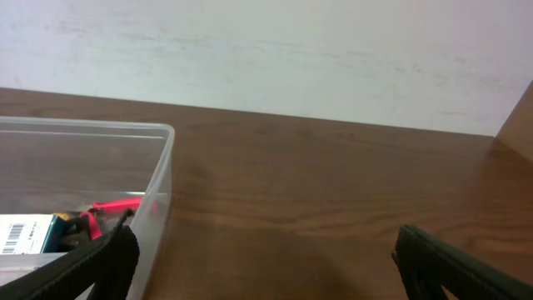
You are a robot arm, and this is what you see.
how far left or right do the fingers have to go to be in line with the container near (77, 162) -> left: 23.7 cm
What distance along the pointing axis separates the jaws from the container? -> 22.6 cm
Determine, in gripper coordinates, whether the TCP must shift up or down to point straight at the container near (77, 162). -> down
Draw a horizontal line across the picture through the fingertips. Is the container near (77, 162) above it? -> yes
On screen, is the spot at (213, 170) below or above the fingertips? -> above
